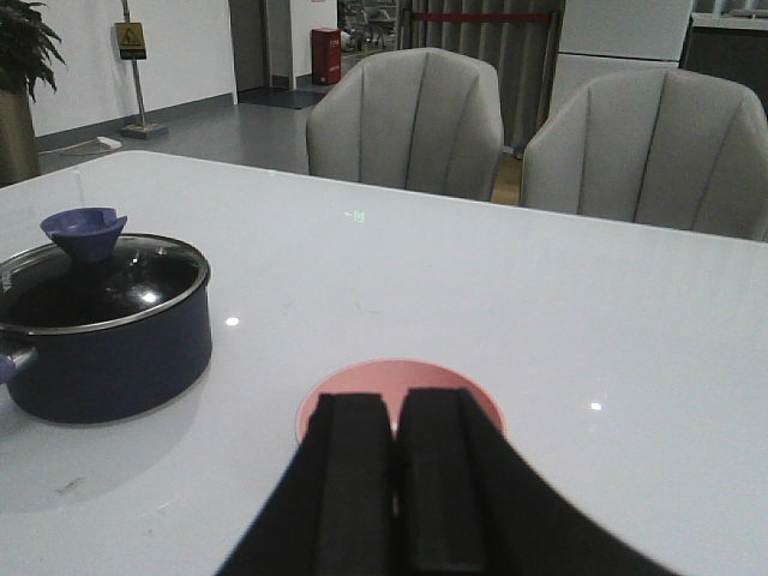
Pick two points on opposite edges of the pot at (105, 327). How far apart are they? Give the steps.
Real size ~ 16.7 cm
Edges: (105, 209), (105, 420)
Size in the image = 420 - 209 = 211 px
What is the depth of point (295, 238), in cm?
78.2
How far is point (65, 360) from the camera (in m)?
0.42
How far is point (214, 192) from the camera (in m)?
0.93
